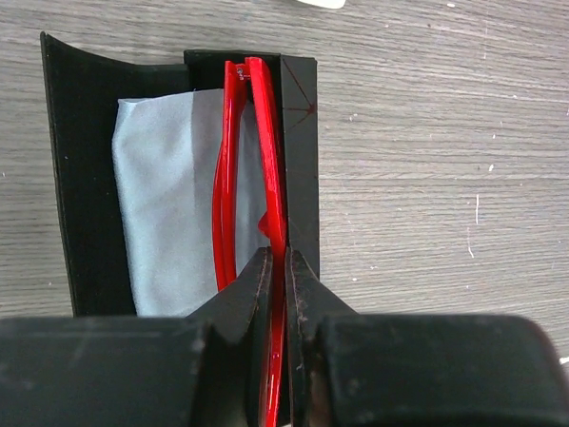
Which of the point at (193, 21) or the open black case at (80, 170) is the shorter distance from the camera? the open black case at (80, 170)
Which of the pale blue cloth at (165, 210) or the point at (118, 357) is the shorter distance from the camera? the point at (118, 357)
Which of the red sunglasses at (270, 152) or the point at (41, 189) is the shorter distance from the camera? the red sunglasses at (270, 152)
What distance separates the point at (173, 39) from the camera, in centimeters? 15.4 cm
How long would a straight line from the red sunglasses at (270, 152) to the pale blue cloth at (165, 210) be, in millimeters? 49 mm
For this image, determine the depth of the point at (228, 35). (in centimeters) 16.0 cm
